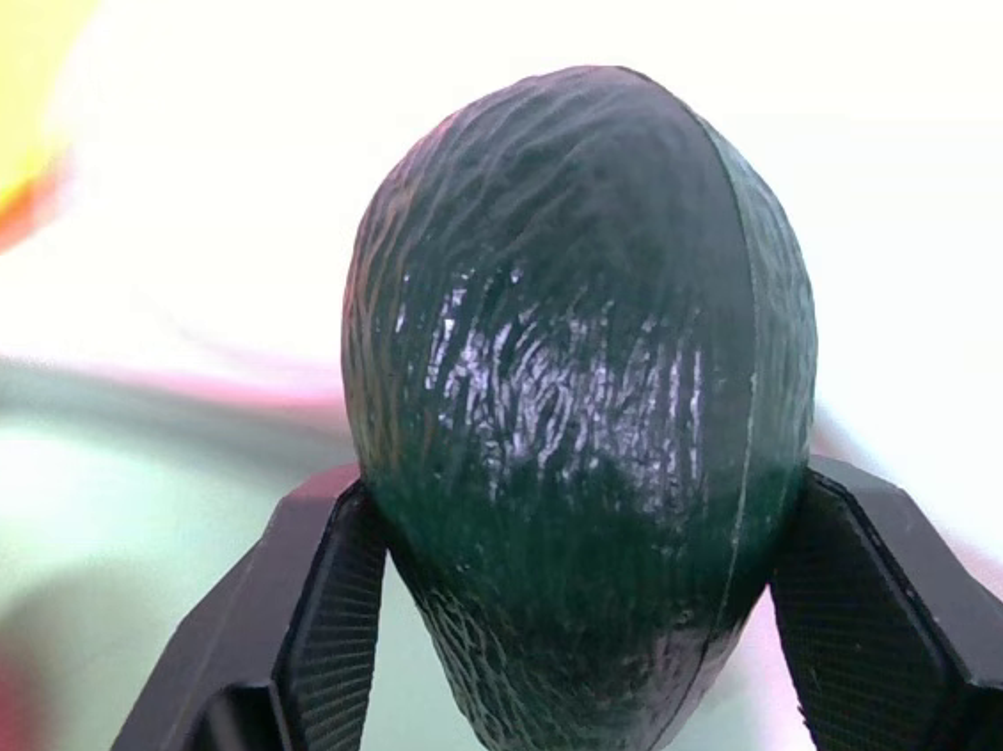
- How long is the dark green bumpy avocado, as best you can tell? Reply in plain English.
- 0.072 m.
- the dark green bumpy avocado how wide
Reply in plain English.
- About 0.051 m across.
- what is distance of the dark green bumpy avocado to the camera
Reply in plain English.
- Its depth is about 0.064 m.
